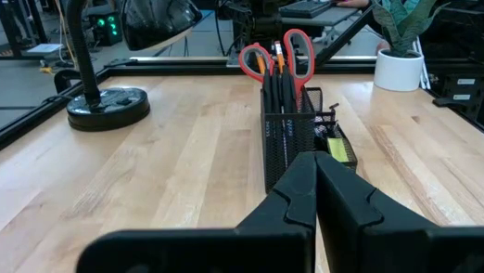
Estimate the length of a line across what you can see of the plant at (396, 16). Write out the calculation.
Real size ≈ 11.7 cm
Edges: (374, 13), (432, 21)
Size in pixels = √((432 - 374)² + (21 - 13)²) = 59 px
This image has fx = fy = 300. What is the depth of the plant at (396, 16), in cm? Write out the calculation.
Depth = focal length · real size / size in pixels = 300 · 11.7 / 59 = 59.5 cm
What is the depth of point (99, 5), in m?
4.170
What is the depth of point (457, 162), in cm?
40.8
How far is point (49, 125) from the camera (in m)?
0.495
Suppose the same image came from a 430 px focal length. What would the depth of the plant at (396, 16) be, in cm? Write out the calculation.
Depth = focal length · real size / size in pixels = 430 · 11.7 / 59 = 85.3 cm
